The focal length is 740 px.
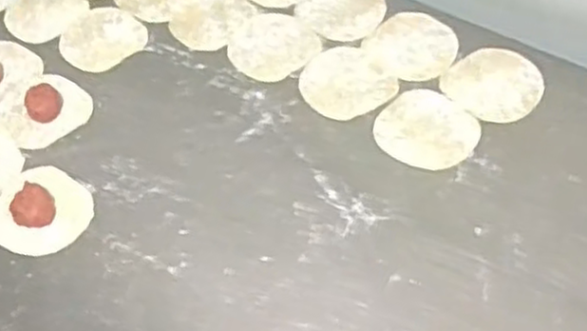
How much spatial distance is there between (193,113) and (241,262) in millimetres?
162

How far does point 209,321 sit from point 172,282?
45 mm

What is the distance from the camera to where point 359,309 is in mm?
555

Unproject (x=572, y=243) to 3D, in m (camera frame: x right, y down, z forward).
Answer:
(0.215, 0.061, 0.597)

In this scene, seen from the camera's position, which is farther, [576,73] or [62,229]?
[576,73]

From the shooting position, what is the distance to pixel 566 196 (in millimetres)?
625

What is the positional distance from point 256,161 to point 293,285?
0.124 m

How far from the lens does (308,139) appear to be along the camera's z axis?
25.65 inches

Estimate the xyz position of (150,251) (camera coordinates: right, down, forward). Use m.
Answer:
(-0.113, 0.068, 0.581)

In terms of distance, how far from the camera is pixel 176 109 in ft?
2.214

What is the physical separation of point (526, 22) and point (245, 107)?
32.1cm

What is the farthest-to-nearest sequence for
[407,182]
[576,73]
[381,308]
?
[576,73], [407,182], [381,308]

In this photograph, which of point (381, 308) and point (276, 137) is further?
point (276, 137)

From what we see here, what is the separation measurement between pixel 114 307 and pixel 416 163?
0.273 meters

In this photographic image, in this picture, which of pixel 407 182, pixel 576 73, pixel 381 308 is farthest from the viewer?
pixel 576 73

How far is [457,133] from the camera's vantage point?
2.121 feet

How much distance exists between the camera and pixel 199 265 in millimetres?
572

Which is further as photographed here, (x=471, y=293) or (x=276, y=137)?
(x=276, y=137)

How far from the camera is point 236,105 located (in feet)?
2.219

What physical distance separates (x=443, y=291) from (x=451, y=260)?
0.028 meters

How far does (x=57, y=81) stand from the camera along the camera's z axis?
2.257 ft

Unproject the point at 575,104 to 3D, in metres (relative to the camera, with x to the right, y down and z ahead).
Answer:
(0.243, -0.052, 0.675)

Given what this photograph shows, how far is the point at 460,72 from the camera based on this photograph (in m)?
0.688
